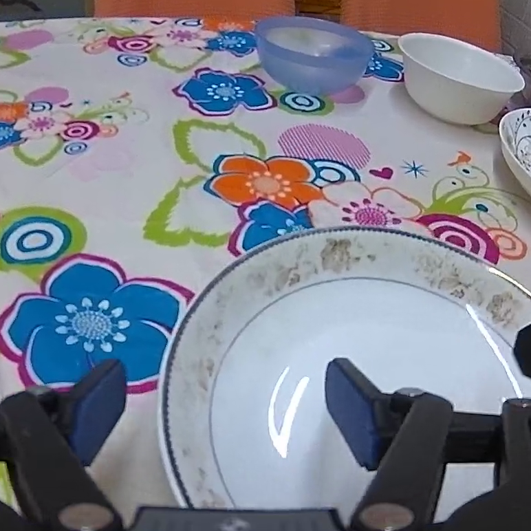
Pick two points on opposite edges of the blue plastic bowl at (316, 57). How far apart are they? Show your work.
Actual size: about 8.6 cm
Opposite edges: (257, 44), (366, 67)
Size in pixels = sqrt((366 - 257)^2 + (67 - 44)^2) = 111 px
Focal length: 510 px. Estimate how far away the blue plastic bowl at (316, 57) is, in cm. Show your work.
Depth = focal length * actual size / size in pixels = 510 * 8.6 / 111 = 39.5 cm
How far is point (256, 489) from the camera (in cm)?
14.9
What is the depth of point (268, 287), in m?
0.191
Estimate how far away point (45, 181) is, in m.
0.294
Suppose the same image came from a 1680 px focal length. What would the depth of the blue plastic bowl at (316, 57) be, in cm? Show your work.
Depth = focal length * actual size / size in pixels = 1680 * 8.6 / 111 = 130.2 cm
